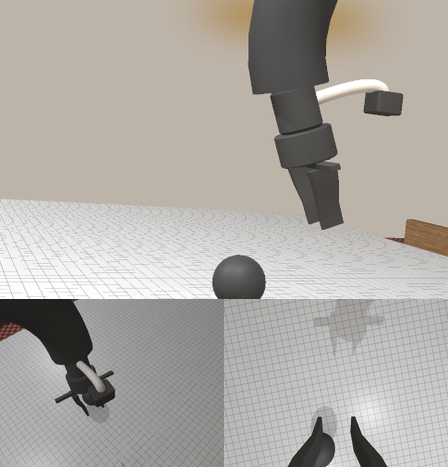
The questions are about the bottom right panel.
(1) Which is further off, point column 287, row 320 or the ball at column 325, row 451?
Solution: point column 287, row 320
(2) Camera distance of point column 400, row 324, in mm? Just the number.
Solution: 216
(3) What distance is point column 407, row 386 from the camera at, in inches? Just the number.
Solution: 8.6
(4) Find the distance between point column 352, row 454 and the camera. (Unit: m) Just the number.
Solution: 0.220
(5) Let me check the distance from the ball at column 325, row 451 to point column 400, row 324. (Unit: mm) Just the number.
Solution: 291
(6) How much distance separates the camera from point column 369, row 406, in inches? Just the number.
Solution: 8.6
